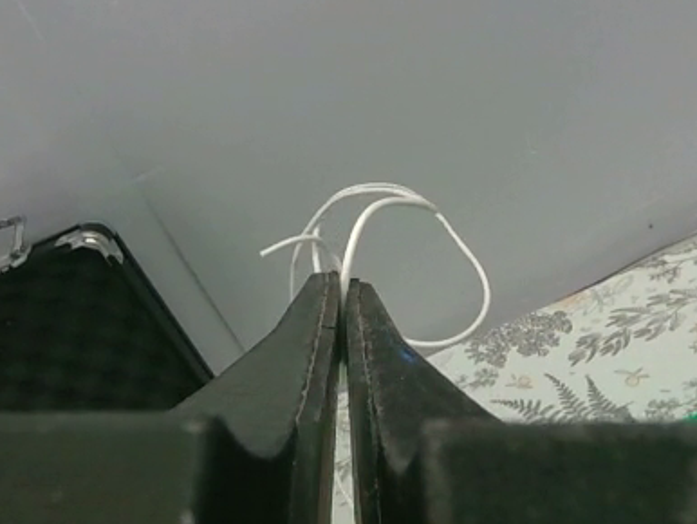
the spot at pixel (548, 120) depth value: 47.6 centimeters.
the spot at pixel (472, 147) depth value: 47.7 centimeters.
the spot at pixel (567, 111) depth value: 47.5 centimeters.
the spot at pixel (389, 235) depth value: 50.9 centimeters.
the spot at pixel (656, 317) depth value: 51.2 centimeters.
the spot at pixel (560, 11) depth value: 42.9 centimeters.
